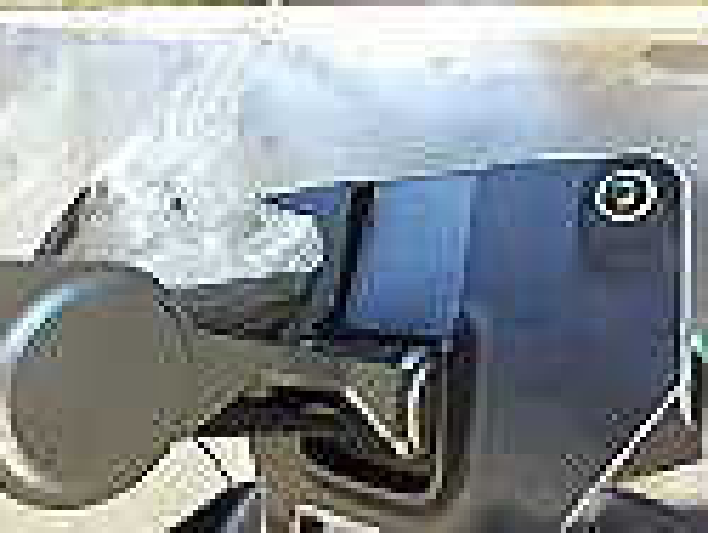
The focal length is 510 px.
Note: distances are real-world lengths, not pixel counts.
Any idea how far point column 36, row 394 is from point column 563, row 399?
approximately 450 mm
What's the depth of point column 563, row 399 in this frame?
approximately 506 mm
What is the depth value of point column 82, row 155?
approximately 1764 mm
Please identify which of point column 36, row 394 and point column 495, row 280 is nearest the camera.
point column 36, row 394
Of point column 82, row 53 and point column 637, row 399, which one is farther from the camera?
point column 82, row 53
